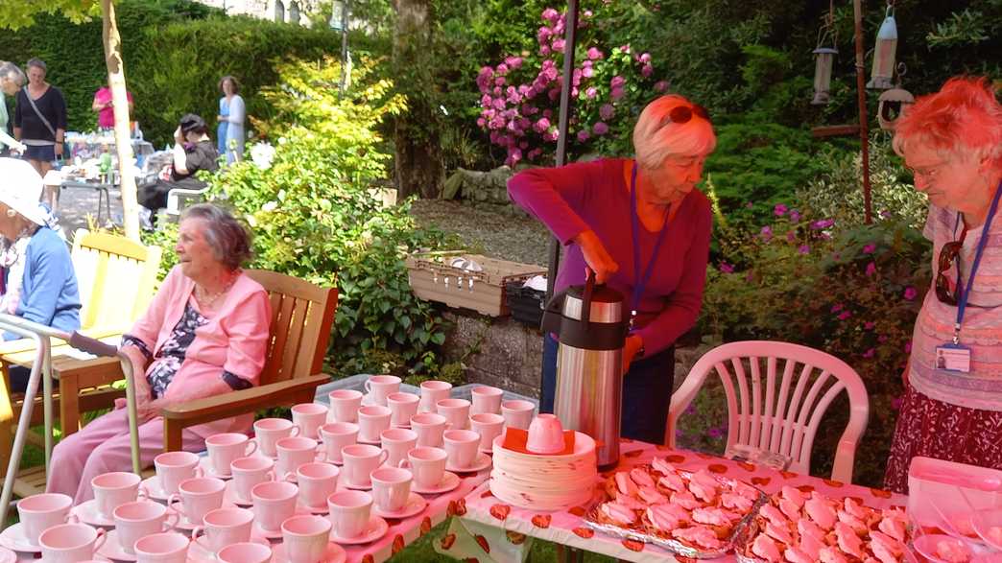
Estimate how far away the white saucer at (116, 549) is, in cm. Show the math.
Edges: (101, 543), (136, 560)
Physical size ≈ 6.2 cm
Size in pixels = √((136 - 101)² + (560 - 543)²) = 39 px
Focal length ≈ 940 px
Distance from the camera = focal length × physical size / size in pixels = 940 × 6.2 / 39 = 149.4 cm
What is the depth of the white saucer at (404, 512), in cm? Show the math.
Edges: (374, 513), (425, 500)
Physical size ≈ 9.9 cm
Size in pixels = √((425 - 374)² + (513 - 500)²) = 53 px
Distance from the camera = focal length × physical size / size in pixels = 940 × 9.9 / 53 = 175.6 cm
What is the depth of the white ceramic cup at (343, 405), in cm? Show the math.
Edges: (328, 398), (363, 398)
Physical size ≈ 7.9 cm
Size in pixels = 363 - 328 = 35 px
Distance from the camera = focal length × physical size / size in pixels = 940 × 7.9 / 35 = 212.2 cm
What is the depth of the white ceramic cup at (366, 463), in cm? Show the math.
Edges: (363, 443), (363, 489)
Physical size ≈ 8.9 cm
Size in pixels = 489 - 443 = 46 px
Distance from the camera = focal length × physical size / size in pixels = 940 × 8.9 / 46 = 181.9 cm
